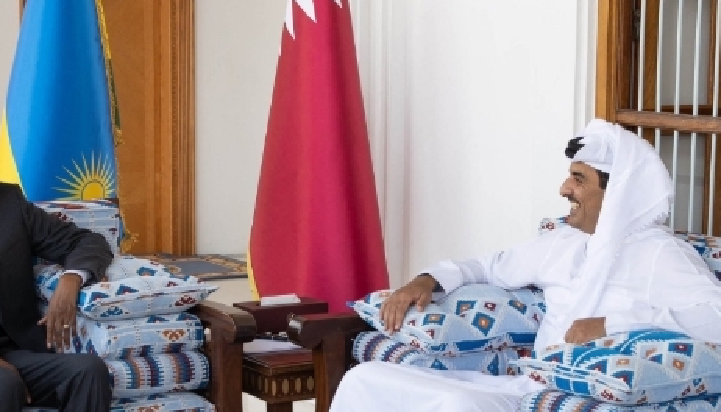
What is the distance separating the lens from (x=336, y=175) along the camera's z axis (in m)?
4.54

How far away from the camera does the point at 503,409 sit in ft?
10.1

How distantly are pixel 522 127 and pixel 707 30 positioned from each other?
28.3 inches

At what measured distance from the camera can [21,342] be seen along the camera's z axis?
145 inches

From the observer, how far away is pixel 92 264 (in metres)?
3.69

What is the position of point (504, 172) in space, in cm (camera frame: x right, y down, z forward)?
(50, -12, 454)

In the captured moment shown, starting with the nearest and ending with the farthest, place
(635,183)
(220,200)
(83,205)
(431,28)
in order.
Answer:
1. (635,183)
2. (83,205)
3. (431,28)
4. (220,200)

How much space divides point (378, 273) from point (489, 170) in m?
0.54

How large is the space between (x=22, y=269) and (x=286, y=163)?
3.93 feet

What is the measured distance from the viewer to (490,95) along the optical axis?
179 inches

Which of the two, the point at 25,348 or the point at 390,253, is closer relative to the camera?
the point at 25,348

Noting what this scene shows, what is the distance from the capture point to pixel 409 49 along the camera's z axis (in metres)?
4.82

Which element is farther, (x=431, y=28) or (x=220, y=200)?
(x=220, y=200)

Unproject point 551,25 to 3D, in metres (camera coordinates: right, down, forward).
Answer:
(0.61, -0.58, 4.17)

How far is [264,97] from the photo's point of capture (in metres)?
8.47

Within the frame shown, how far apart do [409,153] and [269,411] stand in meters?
1.42

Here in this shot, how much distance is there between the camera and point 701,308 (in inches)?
122

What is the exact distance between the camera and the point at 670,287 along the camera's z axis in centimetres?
320

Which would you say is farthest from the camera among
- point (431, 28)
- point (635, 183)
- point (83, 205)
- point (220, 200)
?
point (220, 200)

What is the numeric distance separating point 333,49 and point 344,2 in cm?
18

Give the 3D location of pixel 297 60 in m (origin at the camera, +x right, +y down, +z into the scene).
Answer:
(-0.22, -0.52, 4.59)

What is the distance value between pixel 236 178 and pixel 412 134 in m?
3.77

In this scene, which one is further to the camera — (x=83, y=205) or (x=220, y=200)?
(x=220, y=200)
